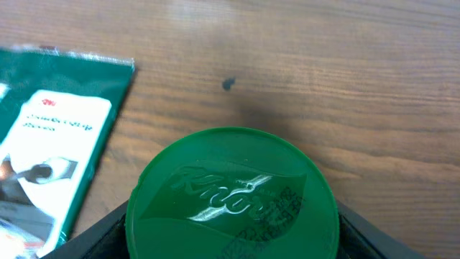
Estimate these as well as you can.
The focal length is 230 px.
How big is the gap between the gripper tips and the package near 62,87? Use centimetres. 18cm.
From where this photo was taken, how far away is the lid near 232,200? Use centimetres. 7cm.
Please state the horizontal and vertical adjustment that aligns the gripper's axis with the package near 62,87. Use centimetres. Left by 14cm, up by 2cm.
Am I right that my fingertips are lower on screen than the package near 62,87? Yes.
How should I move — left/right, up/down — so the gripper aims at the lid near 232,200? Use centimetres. Right by 0cm, up by 2cm.
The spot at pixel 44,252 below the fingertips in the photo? Yes.
